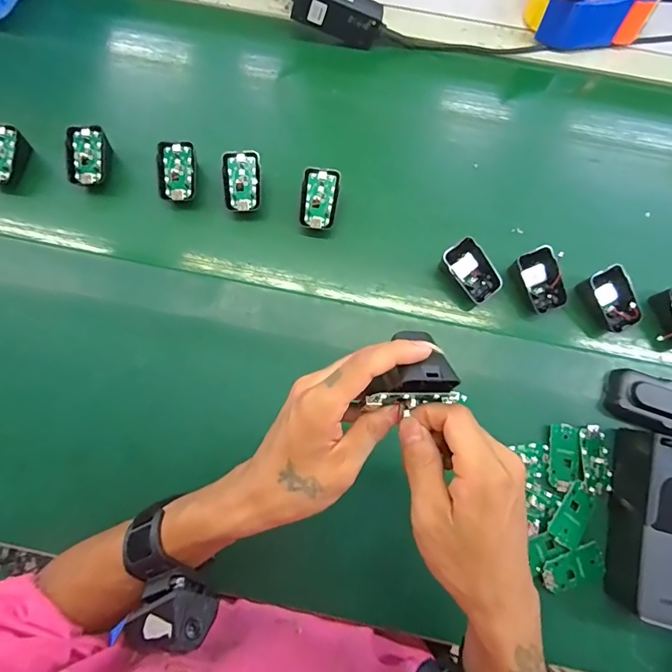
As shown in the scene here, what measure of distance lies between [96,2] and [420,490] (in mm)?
774

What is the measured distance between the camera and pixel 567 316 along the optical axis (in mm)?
485

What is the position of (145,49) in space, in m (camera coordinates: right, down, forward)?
(-0.264, -0.399, 0.555)

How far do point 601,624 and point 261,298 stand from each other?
1.488 feet

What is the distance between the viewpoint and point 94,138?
0.49 meters

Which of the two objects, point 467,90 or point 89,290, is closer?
point 89,290

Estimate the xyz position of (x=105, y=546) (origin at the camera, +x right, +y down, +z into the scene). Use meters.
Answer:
(-0.169, 0.151, 0.332)

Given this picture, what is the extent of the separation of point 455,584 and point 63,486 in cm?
39.6

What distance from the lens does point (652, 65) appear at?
54.8cm

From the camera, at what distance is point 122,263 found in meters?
0.50

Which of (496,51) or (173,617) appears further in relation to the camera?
(496,51)

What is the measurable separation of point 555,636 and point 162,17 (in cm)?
87.9

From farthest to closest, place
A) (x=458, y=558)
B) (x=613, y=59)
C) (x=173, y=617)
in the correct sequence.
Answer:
(x=613, y=59)
(x=173, y=617)
(x=458, y=558)

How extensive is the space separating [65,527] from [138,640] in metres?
0.20

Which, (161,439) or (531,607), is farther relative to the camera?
(161,439)

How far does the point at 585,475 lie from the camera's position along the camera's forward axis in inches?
17.26

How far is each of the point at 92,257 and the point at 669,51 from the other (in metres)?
0.83

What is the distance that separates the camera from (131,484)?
1.552 ft

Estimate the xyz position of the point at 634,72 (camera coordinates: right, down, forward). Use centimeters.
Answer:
(41.7, -36.9, 55.1)

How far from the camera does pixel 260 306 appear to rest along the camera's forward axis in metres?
0.47

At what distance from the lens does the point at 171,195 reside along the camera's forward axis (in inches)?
19.21

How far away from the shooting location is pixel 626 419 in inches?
17.28

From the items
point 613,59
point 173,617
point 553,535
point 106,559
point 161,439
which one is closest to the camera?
point 173,617
